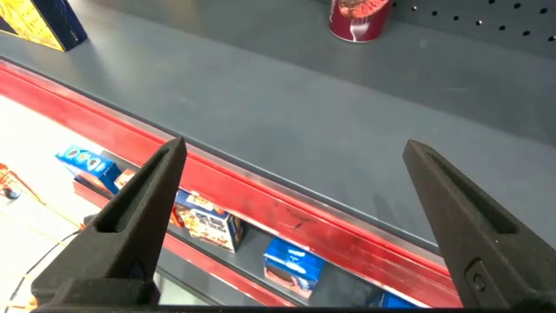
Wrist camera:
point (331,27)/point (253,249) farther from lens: Point (253,249)
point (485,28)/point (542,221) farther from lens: Point (485,28)
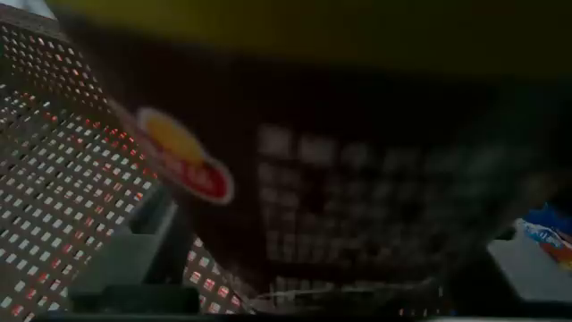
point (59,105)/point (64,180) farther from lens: Point (59,105)
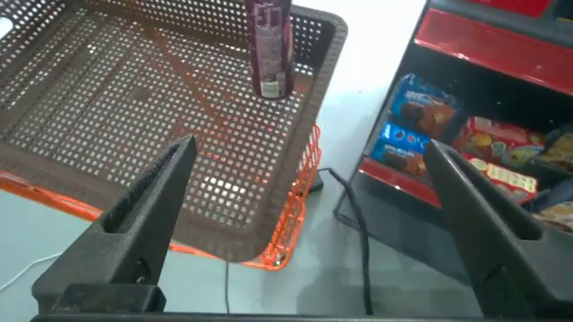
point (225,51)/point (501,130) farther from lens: Point (501,130)
